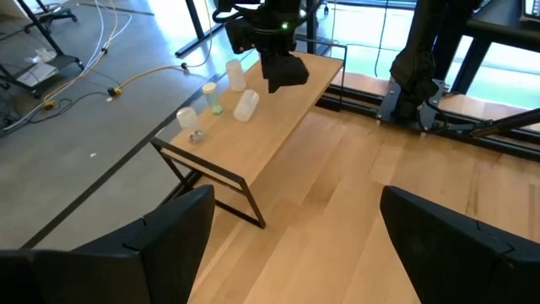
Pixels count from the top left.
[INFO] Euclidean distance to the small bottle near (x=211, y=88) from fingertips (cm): 44.3
